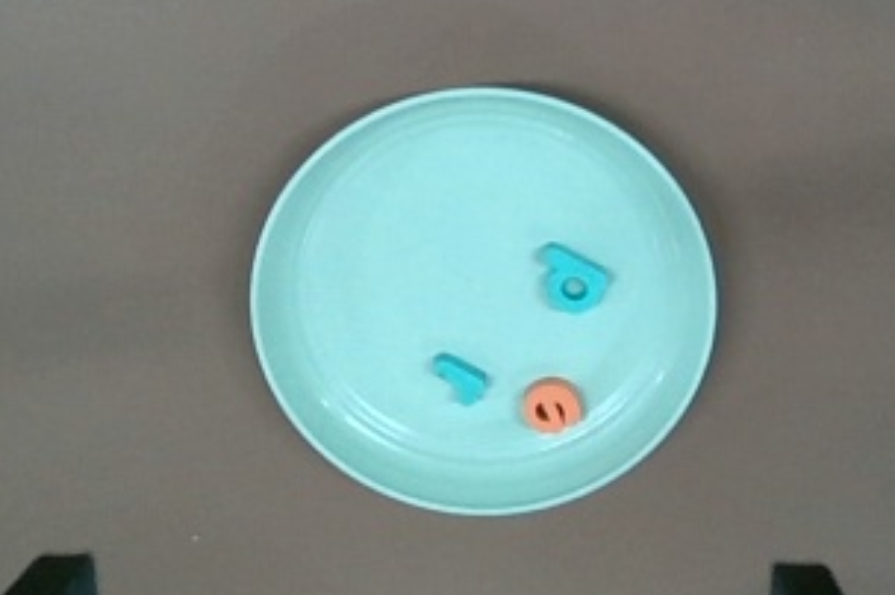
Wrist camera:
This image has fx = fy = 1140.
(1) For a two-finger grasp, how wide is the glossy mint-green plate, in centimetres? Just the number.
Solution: 19.7
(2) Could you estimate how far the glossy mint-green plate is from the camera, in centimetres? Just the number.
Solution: 49.6
